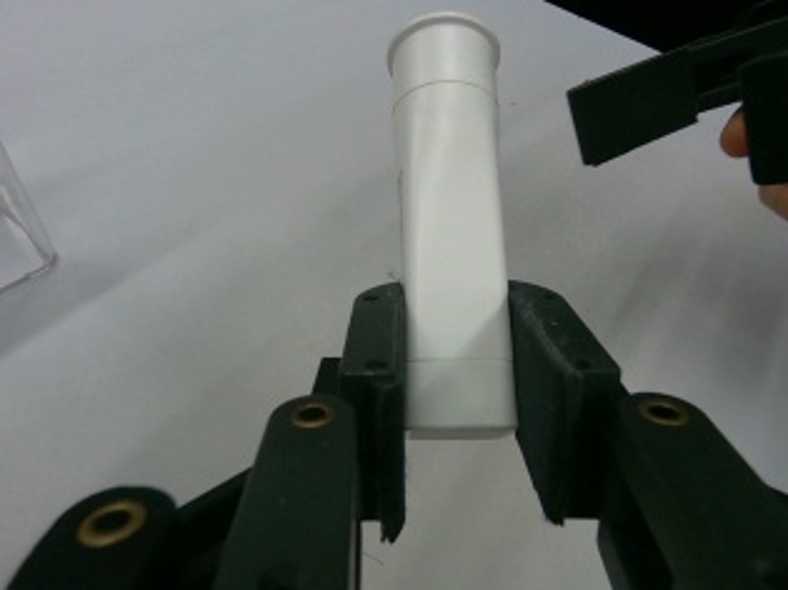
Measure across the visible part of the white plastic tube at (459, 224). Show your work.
Actual size ≈ 1.7 cm
Opposite edges: (403, 227), (500, 223)
Size in pixels = √((500 - 403)² + (227 - 223)²) = 97 px
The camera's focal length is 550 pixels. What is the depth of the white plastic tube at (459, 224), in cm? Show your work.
Distance = focal length × actual size / size in pixels = 550 × 1.7 / 97 = 9.6 cm
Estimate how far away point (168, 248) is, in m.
0.221
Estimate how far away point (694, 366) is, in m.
0.224
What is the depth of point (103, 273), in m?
0.208
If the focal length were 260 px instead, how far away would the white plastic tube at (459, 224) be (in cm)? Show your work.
Distance = focal length × actual size / size in pixels = 260 × 1.7 / 97 = 4.6 cm
